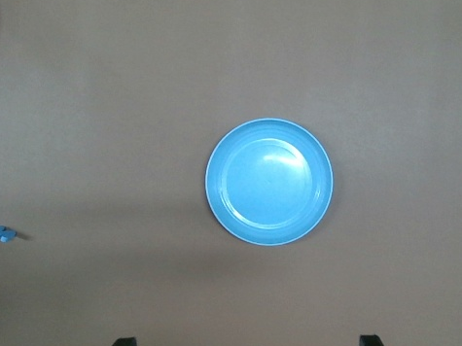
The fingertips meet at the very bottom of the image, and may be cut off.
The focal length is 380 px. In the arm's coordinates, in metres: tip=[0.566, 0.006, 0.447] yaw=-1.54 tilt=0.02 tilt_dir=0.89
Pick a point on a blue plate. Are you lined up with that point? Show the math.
Blue plate: pixel (268, 181)
Where the gripper would land: (269, 213)
Error right in the image ≈ 0.000 m
Error up in the image ≈ 0.051 m
Image right, in the arm's axes = (cos(yaw), sin(yaw)) = (cos(-1.54), sin(-1.54)) = (0.031, -1.000)
Image up, in the arm's axes = (-sin(yaw), cos(yaw)) = (1.000, 0.031)
Move = error right × image right + error up × image up = 0.000 × (0.031, -1.000) + 0.051 × (1.000, 0.031) = (0.051, 0.002) m
Target = tip + move = (0.566, 0.006) + (0.051, 0.002) = (0.617, 0.008) m
Distance to move = √(0.051² + 0.002²) = 0.051 m
Lined up (within 0.02 m)? 0.051 ≥ 0.02, so no
